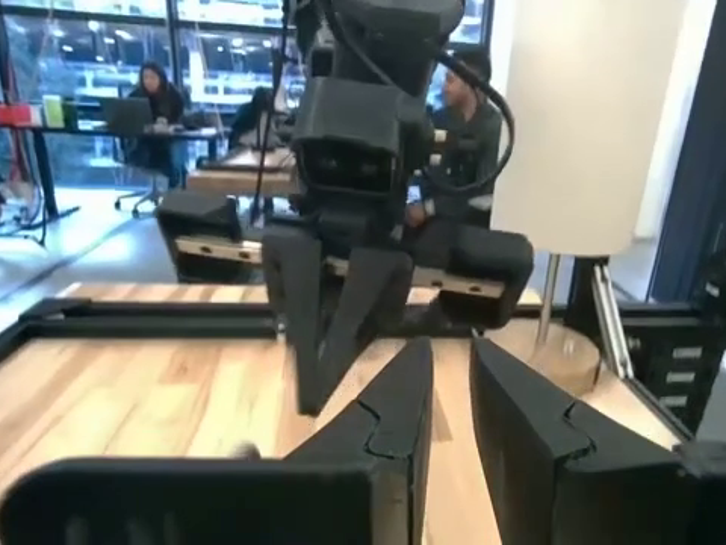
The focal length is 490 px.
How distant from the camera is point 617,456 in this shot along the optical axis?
2.19 inches

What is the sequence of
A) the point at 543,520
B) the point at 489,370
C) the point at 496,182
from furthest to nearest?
the point at 496,182 > the point at 489,370 > the point at 543,520

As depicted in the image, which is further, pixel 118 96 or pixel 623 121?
pixel 118 96

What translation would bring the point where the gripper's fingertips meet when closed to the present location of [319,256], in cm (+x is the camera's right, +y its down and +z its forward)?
(-4.1, -2.8, 13.8)

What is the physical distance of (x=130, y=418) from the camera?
509 mm

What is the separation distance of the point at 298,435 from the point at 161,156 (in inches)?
160.61

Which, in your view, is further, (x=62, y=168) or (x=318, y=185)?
(x=62, y=168)

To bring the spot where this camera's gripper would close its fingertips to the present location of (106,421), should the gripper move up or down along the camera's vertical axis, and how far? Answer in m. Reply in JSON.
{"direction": "down", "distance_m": 0.127}

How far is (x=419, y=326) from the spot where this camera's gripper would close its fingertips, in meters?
0.579

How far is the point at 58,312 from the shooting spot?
693 mm

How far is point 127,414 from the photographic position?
1.688 feet

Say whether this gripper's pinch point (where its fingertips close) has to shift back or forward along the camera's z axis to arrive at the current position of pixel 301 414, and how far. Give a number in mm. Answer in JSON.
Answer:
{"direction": "forward", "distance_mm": 121}

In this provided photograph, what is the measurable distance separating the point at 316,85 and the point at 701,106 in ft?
10.177

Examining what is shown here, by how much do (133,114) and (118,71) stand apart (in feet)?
2.137

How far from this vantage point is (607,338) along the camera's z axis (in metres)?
0.620

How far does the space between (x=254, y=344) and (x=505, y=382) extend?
1.987 feet

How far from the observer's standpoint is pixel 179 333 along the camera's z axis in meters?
0.672

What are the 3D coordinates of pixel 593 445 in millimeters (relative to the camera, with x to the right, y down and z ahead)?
(29, 22, 58)

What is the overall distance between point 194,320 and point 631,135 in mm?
576

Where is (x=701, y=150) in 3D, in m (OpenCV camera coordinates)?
(1.875, -0.678, 2.542)

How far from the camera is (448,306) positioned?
0.266 meters

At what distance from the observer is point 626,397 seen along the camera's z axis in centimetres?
54.7

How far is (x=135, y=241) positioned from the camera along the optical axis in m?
3.812

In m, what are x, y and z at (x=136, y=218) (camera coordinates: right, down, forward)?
(-1.898, -0.454, 4.329)

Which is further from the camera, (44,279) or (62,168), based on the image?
(62,168)

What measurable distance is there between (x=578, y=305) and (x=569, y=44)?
0.372m

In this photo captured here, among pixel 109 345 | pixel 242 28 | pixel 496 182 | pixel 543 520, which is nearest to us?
pixel 543 520
